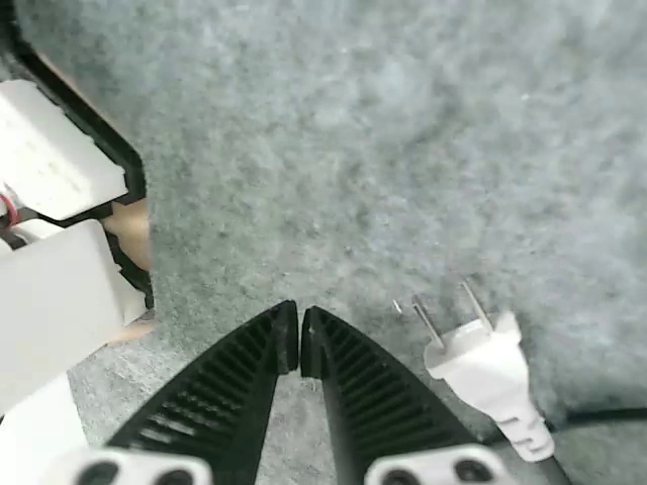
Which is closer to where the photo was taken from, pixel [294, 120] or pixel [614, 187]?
pixel [614, 187]
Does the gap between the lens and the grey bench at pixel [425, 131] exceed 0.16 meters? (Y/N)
N
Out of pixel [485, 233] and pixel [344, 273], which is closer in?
pixel [485, 233]
